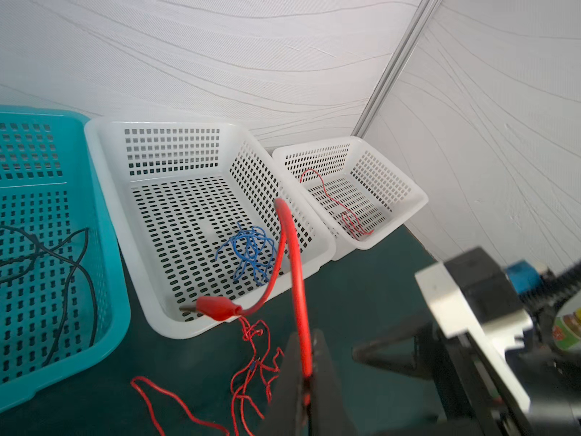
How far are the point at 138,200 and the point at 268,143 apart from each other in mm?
337

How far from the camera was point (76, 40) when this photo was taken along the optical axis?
0.341m

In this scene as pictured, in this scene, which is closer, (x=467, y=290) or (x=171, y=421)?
(x=467, y=290)

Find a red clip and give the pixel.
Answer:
(218,307)

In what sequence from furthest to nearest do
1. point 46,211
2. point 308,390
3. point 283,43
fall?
point 283,43 → point 46,211 → point 308,390

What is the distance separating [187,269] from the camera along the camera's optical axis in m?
0.380

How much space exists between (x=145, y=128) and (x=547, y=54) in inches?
29.76

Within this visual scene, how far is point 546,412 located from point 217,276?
36.5 cm

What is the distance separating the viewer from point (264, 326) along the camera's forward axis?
374 mm

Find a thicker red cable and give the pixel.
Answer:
[296,264]

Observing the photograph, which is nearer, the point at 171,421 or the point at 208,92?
the point at 171,421

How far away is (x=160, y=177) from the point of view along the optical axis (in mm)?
473

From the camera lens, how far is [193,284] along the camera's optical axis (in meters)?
0.368

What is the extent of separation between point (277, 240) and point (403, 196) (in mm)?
379

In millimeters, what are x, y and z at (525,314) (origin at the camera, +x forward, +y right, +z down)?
(130, 130, 49)

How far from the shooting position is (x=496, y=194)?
1.773ft

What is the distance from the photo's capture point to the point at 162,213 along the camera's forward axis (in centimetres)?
42.9

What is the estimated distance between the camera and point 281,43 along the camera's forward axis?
1.559ft

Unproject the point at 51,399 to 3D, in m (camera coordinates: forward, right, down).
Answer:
(0.260, -0.236, 0.168)
